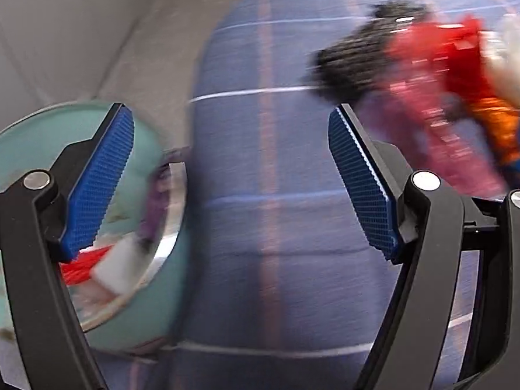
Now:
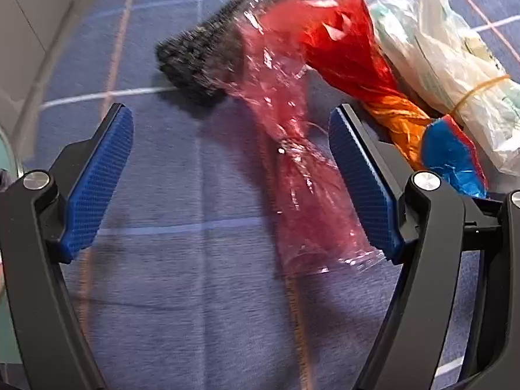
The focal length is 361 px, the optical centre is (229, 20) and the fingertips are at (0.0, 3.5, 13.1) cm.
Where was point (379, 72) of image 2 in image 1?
[484, 79]
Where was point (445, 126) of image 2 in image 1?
out of view
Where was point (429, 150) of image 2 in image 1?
out of view
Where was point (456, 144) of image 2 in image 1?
out of view
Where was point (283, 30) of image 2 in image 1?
[423, 44]
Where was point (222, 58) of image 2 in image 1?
[373, 62]
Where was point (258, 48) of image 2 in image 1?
[404, 56]
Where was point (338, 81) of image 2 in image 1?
[453, 85]
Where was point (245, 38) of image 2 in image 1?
[393, 48]
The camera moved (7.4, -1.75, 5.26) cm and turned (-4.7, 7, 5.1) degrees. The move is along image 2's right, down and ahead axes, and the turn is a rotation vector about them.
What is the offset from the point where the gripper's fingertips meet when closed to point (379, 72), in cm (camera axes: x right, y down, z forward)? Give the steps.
In image 1: (484, 79)
Lens distortion: too large to triangulate
Depth by eye ≈ 16.5 cm
Right of the camera ≈ 7.4 cm
Down from the camera ≈ 2.6 cm
Offset = (right, down, depth) - fingertips = (7.4, 2.6, 16.5) - (0.0, 3.5, 13.1) = (7.4, -0.9, 3.4) cm
Is that point where the fingertips would close? no
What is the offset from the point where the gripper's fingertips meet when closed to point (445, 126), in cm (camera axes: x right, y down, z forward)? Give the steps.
In image 1: out of view, so can't triangulate
Depth by eye ≈ 12.3 cm
Right of the camera ≈ 8.8 cm
Down from the camera ≈ 4.3 cm
Offset = (right, down, depth) - fingertips = (8.8, 4.3, 12.3) - (0.0, 3.5, 13.1) = (8.8, 0.8, -0.8) cm
Is that point where the fingertips would close? no
